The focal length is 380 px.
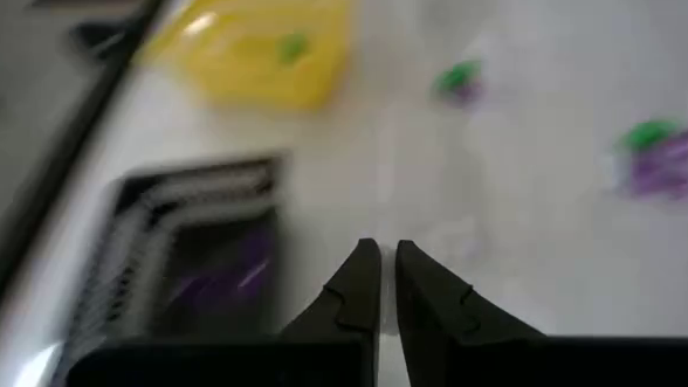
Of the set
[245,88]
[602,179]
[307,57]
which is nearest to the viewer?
[602,179]

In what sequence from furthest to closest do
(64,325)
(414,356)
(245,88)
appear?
1. (245,88)
2. (64,325)
3. (414,356)

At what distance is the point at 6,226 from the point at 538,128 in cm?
40.6

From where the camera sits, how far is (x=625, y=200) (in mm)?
219

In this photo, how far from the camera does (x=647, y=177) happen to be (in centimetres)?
22.1

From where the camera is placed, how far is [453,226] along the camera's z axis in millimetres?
234

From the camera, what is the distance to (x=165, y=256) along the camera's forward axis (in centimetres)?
25.9

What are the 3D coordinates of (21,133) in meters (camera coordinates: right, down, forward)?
(-1.573, -0.291, 1.868)

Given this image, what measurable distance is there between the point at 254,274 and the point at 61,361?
10.2 centimetres

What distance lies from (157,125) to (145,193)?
0.124m

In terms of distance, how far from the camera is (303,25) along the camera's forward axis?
1.155 feet

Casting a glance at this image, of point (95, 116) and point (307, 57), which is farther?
point (95, 116)

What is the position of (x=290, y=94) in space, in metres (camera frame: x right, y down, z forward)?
(-0.042, -0.078, 0.298)

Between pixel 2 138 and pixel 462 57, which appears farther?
pixel 2 138

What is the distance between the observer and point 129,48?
1.347 ft

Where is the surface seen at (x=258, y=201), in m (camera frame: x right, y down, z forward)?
(-0.055, 0.005, 0.247)

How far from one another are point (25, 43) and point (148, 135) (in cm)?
281.3

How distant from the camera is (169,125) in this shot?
0.340 meters

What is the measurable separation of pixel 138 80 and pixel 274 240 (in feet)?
0.919

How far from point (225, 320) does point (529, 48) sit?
30.3cm

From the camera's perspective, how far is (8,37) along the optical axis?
2.430 metres

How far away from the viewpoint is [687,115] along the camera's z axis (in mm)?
239

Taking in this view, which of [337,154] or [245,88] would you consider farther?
[245,88]
